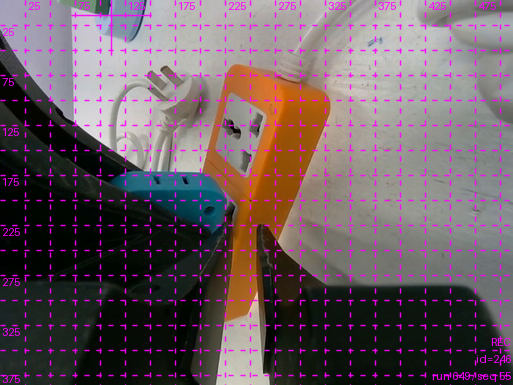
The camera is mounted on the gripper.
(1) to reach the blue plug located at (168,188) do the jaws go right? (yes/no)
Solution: no
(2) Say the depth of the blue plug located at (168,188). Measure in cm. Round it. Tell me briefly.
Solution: Its depth is about 13 cm.
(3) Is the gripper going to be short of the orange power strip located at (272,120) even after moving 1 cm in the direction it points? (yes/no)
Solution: yes
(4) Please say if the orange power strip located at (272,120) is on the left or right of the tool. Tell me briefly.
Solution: Should be right.
